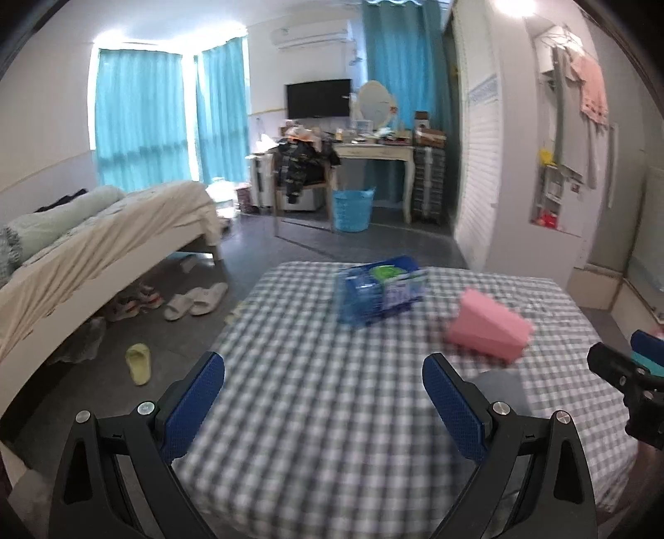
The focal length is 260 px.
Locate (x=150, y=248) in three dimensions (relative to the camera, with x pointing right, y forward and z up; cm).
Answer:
(-91.0, 111.8, 18.8)

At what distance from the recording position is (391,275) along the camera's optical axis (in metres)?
0.30

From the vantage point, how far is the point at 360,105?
2.07m

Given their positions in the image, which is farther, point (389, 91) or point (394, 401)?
point (389, 91)

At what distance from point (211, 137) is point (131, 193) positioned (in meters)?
1.89

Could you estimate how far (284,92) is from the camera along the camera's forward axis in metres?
2.26

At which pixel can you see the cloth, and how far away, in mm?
[311, 415], 213 mm

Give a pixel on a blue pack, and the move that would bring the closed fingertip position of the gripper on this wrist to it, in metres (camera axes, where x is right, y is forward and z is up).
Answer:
[382, 290], offset (0.068, 0.158, 0.028)

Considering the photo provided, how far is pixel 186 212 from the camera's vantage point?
1.32m

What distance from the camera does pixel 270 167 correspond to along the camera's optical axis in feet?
5.71

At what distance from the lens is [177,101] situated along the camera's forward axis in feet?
7.61

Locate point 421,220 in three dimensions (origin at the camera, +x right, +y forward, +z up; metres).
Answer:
(0.922, 2.237, 0.606)

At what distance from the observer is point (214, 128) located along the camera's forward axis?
9.129ft

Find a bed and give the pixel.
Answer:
(91, 245)

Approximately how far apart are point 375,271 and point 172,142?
3.54 m

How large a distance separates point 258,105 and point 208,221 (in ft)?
6.55

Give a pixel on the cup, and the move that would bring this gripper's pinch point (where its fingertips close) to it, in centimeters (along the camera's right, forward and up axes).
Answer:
(500, 384), offset (14.1, 2.5, -4.4)

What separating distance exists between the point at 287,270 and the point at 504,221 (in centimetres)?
109.5

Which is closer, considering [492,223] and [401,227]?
[492,223]

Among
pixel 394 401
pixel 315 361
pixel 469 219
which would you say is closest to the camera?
pixel 394 401

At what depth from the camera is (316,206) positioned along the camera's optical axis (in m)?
2.55

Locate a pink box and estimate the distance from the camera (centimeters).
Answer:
[490,328], 23.0 centimeters
